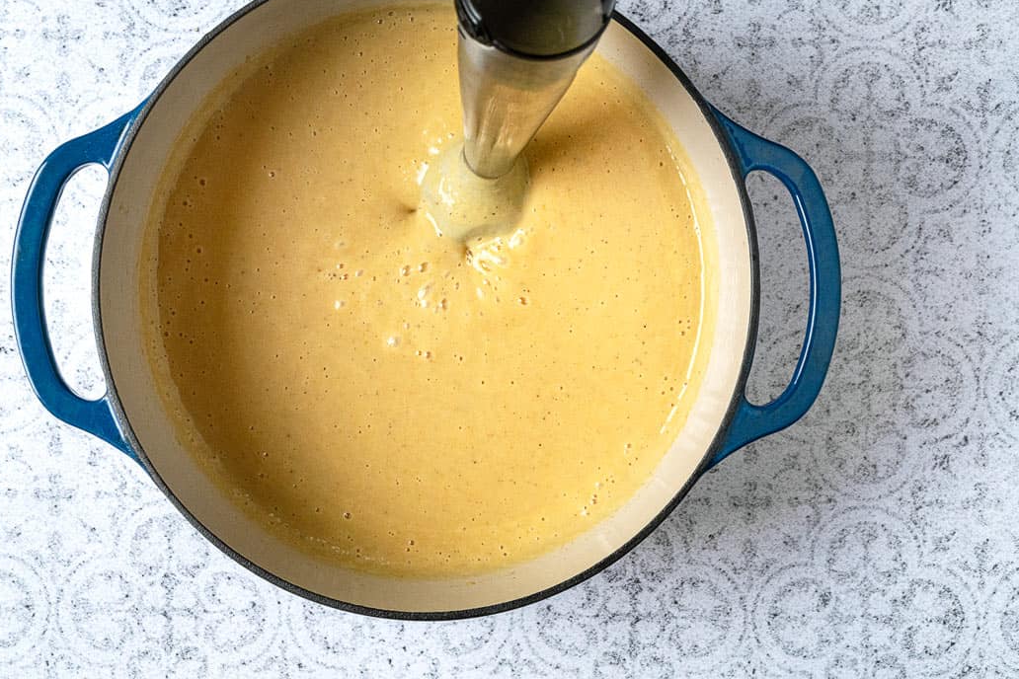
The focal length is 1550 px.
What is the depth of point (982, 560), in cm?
72.0
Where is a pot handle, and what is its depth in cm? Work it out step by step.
Location: (818, 288)
Endpoints: (789, 423), (793, 154)
Size in pixels = √((793 - 789)² + (423 - 154)²) = 269 px
Real size ≈ 11.5 cm
Depth = focal length · real size / size in pixels = 1550 · 11.5 / 269 = 66.3 cm
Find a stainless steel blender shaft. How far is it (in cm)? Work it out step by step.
Location: (508, 101)
Endpoints: (468, 167), (585, 45)
Size in pixels = √((585 - 468)² + (167 - 45)²) = 169 px
Real size ≈ 5.5 cm
Depth = focal length · real size / size in pixels = 1550 · 5.5 / 169 = 50.4 cm
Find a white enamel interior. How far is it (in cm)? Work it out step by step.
Location: (149, 401)
Endpoints: (117, 188), (718, 429)
Size in pixels = √((718 - 117)² + (429 - 188)²) = 648 px
Real size ≈ 27.8 cm
Depth = focal length · real size / size in pixels = 1550 · 27.8 / 648 = 66.5 cm
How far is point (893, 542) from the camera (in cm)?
71.7
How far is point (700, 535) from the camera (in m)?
0.713
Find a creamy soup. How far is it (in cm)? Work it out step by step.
Location: (417, 316)
Endpoints: (156, 197), (682, 415)
Size in pixels = √((682 - 156)² + (415 - 197)²) = 569 px
Real size ≈ 24.8 cm
Depth = focal length · real size / size in pixels = 1550 · 24.8 / 569 = 67.6 cm
